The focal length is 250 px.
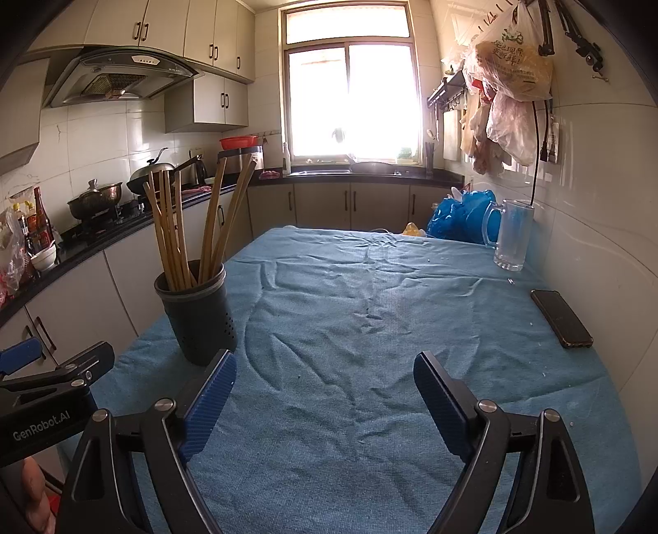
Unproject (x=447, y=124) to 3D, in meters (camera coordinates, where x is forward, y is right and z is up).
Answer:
(1.334, 0.848, 1.098)

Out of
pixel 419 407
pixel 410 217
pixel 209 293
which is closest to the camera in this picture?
pixel 419 407

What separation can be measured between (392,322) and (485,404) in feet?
0.847

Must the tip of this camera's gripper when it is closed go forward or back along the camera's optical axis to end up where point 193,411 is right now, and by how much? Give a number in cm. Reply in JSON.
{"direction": "back", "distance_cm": 6.2}

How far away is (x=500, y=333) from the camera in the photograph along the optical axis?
0.929 ft

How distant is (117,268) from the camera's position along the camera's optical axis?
71.7 cm

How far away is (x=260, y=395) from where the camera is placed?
0.732 feet

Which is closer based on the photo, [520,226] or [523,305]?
[523,305]

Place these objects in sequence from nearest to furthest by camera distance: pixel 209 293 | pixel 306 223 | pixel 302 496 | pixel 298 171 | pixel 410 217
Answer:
pixel 302 496, pixel 209 293, pixel 410 217, pixel 306 223, pixel 298 171

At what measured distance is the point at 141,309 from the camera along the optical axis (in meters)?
0.856

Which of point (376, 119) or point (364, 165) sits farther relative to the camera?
point (376, 119)

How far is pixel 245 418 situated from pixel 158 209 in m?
0.245

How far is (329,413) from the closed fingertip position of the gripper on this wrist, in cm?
11.2

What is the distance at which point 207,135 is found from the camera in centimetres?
169.2

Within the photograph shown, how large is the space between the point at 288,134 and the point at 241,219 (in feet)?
3.139

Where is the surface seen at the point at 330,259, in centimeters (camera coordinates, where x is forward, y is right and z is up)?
(49.9, 1.2, 4.7)

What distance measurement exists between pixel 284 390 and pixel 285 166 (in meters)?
1.846

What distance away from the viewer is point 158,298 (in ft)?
3.120

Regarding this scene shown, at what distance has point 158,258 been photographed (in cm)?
93.4

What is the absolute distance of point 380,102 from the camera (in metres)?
1.625

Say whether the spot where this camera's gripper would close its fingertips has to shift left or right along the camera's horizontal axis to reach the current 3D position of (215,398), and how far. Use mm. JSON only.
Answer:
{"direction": "left", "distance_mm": 44}

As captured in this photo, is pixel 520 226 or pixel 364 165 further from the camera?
pixel 364 165

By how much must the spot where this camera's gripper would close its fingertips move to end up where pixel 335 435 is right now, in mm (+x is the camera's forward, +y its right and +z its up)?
(56, 9, -92)

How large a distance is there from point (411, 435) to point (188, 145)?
2160 millimetres

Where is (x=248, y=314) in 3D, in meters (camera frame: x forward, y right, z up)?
(0.342, -0.107, -0.043)

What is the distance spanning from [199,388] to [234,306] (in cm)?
29.2

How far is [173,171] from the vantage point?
1063 millimetres
